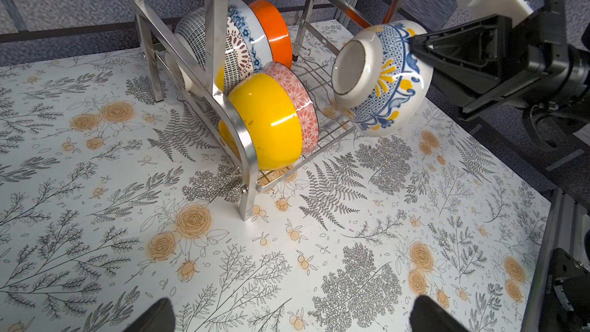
Say whether I should move up or down, in my camera's view, to point at the pink bowl at (275, 69).

Up

How far does the TCP still need to travel forward to reach the level of the yellow bowl at (261, 101)? Round it.

19 cm

If the end effector should aim straight at the yellow bowl at (261, 101), what in-plane move is needed? Round it.

Left by 3 cm / up by 3 cm

so is the pink bowl at (275, 69) left of the tool tip or what
Return a boolean.

True

